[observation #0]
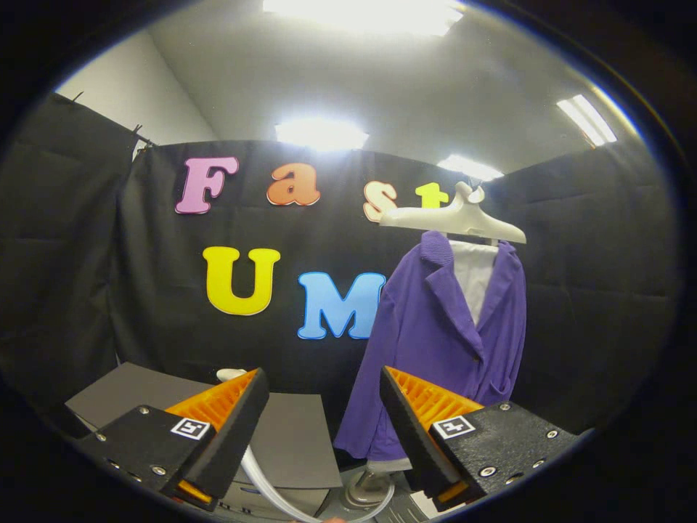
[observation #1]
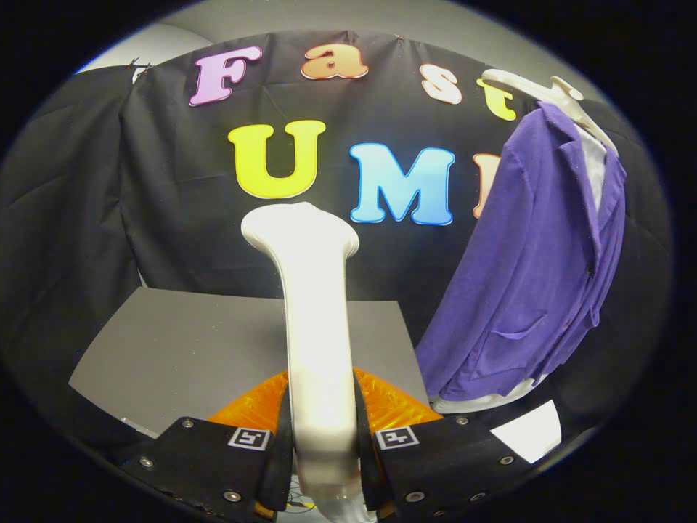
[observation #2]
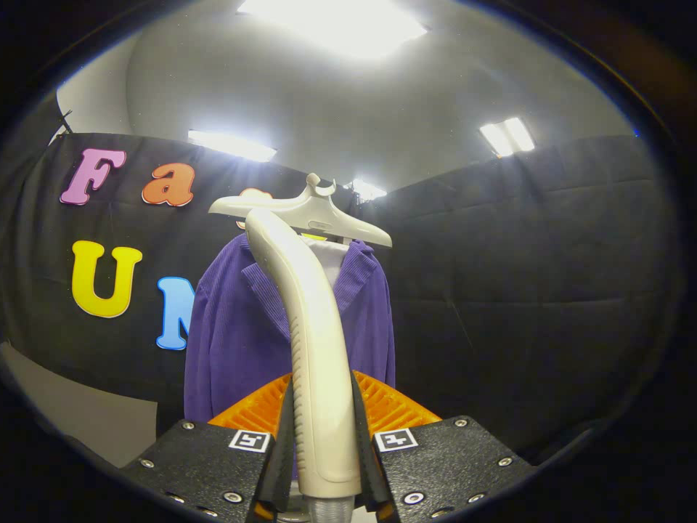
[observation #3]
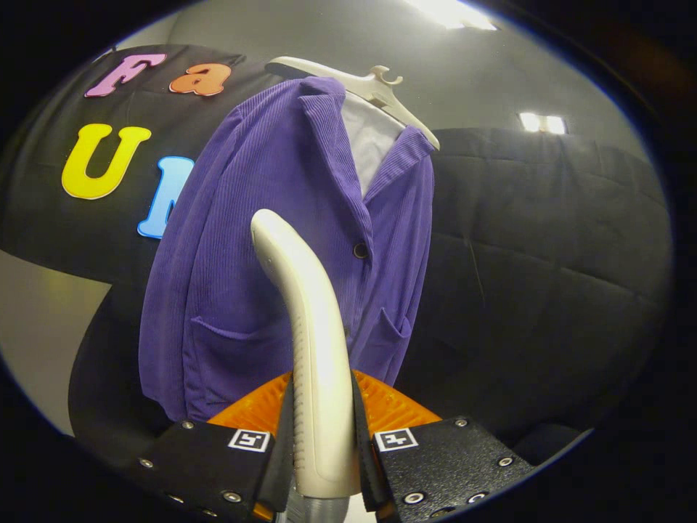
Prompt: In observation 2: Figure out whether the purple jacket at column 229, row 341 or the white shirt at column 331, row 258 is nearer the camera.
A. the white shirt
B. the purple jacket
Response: B.

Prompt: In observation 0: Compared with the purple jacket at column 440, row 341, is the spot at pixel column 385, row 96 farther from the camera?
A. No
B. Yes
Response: B.

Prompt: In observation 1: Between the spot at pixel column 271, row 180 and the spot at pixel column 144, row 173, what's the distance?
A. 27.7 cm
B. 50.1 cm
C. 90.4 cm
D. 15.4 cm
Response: B.

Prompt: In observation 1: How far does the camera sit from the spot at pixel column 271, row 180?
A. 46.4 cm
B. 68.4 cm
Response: B.

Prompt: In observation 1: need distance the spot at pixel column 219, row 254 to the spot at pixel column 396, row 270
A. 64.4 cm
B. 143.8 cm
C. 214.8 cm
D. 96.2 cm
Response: A.

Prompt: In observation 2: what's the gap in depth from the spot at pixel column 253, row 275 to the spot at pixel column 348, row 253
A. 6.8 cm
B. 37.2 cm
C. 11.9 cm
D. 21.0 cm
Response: C.

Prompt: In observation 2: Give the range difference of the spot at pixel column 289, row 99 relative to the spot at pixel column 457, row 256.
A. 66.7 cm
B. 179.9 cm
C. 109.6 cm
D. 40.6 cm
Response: A.

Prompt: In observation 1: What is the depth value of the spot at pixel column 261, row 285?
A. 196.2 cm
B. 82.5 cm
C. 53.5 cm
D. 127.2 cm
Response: B.

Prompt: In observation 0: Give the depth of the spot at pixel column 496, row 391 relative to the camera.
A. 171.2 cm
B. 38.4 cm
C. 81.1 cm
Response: B.

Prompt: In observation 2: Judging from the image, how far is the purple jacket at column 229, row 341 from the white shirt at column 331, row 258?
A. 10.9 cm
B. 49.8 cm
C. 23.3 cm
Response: C.

